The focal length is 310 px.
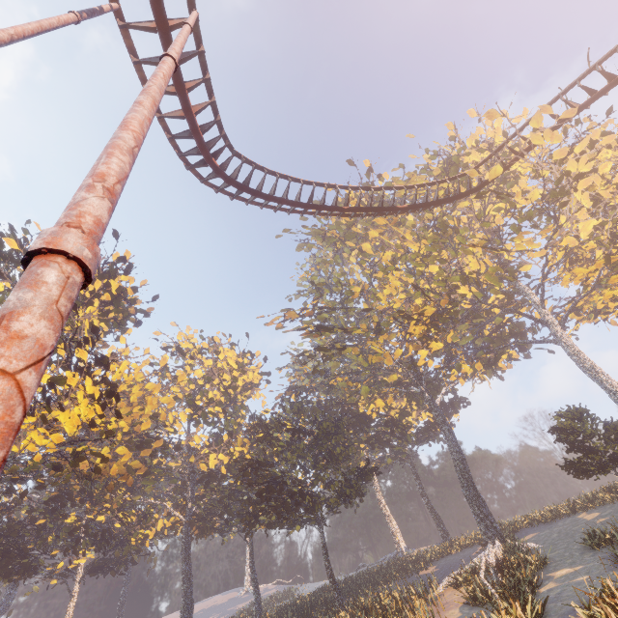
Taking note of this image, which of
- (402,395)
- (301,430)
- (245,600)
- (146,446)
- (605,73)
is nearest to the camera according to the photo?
(605,73)

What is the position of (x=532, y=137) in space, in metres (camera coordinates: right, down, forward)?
(13.87, -10.63, 19.17)

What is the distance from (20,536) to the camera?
30641 millimetres

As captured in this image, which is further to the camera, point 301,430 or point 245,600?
point 245,600

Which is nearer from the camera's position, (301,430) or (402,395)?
(301,430)

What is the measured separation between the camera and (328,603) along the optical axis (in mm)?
28078

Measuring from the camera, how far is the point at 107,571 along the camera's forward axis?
4084 cm

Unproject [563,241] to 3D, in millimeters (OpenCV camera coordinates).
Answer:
(21564, -5688, 26188)

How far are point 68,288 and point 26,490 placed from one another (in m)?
35.0

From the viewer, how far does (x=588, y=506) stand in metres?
24.8

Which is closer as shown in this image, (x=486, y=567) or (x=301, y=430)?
(x=486, y=567)

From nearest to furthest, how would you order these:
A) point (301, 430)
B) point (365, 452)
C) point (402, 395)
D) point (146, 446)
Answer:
point (301, 430), point (146, 446), point (402, 395), point (365, 452)

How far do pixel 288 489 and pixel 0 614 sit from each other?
39.8 meters

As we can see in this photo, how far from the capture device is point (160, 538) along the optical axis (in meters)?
41.2

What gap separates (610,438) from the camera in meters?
19.2

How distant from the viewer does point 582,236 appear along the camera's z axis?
77.4ft

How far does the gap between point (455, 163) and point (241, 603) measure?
8195 cm

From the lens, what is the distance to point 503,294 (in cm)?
3044

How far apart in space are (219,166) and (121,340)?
14024mm

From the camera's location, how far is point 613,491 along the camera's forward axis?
23.8 m

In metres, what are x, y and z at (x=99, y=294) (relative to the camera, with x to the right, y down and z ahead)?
(-18.59, -1.33, 27.48)

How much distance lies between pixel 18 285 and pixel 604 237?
32.9 metres

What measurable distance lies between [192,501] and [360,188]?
133 ft
